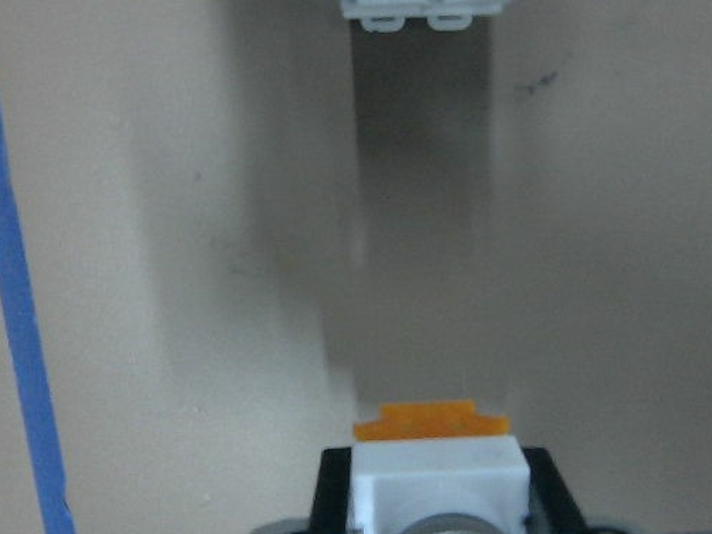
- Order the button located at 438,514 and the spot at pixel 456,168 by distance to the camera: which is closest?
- the button located at 438,514
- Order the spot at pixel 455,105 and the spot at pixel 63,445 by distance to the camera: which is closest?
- the spot at pixel 455,105
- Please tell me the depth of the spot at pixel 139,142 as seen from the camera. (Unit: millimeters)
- 187 millimetres
